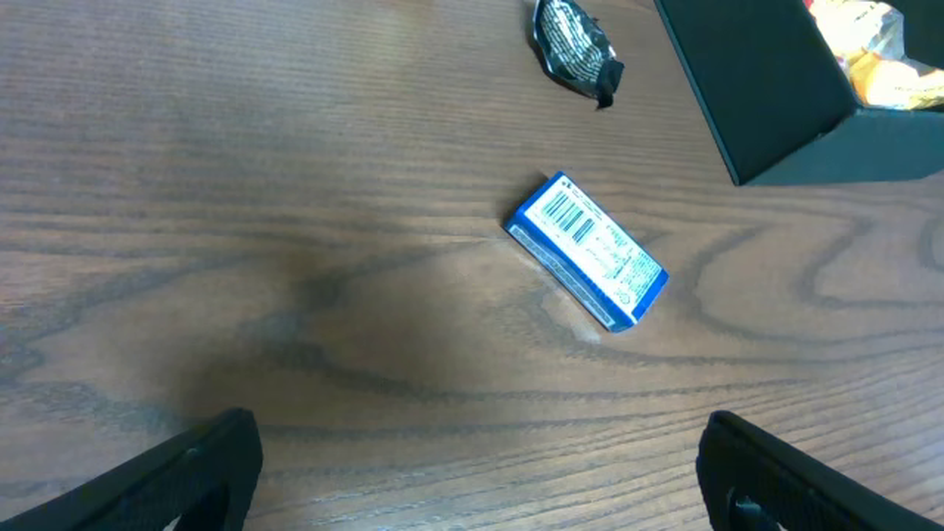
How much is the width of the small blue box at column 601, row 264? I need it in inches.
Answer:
1.5 in
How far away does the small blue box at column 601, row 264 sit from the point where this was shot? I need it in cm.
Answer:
22.4 cm
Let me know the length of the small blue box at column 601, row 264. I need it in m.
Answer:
0.075 m
